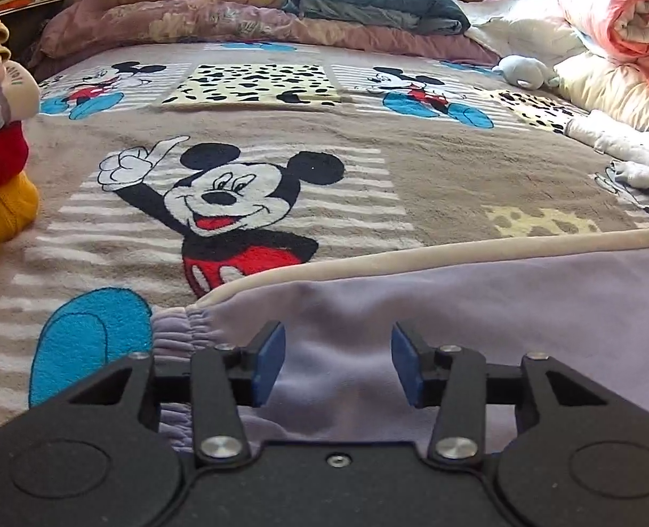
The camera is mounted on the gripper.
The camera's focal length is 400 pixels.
Looking at pixel column 213, row 280 and the brown plush Mickey Mouse blanket seen at column 445, row 172, what sits nearer the lens is pixel column 213, row 280.
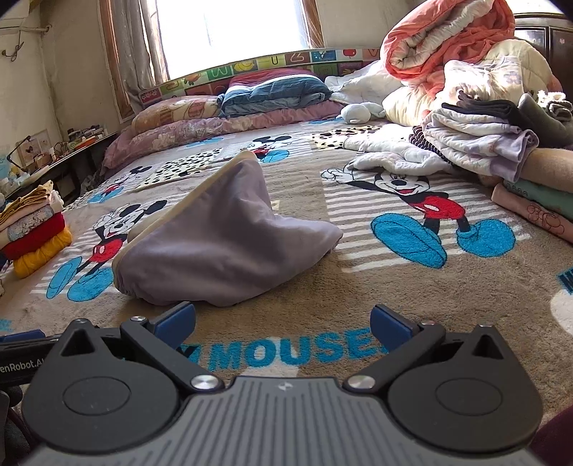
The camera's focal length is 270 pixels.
Looking at the orange quilt seen at column 439, row 40 and pixel column 147, row 53, what sits nearer the lens is the orange quilt seen at column 439, row 40.
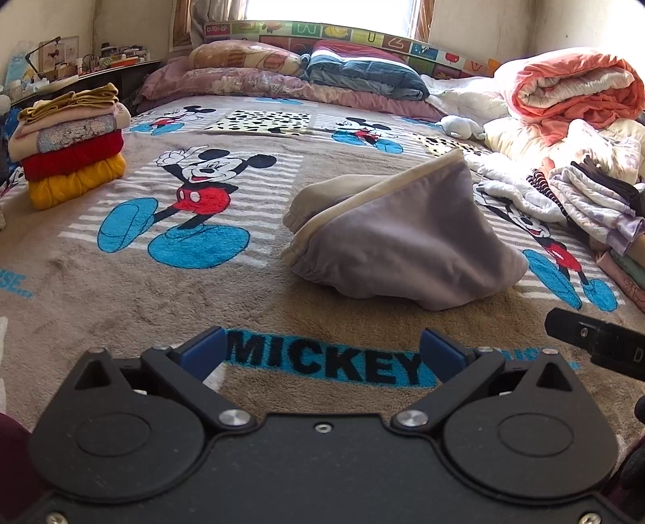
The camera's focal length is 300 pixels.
Looking at the Mickey Mouse blanket seen at column 162, row 290 and pixel column 223, row 34, what sits nearer the lens is the Mickey Mouse blanket seen at column 162, row 290.
